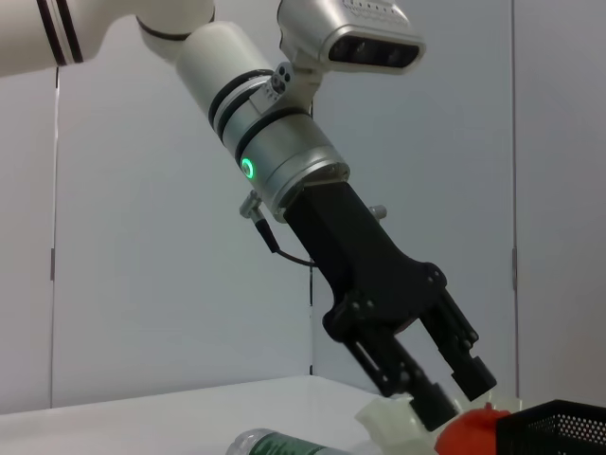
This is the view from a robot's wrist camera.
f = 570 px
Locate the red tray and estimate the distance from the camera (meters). No red tray in this image.
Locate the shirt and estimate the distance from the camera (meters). Not visible.
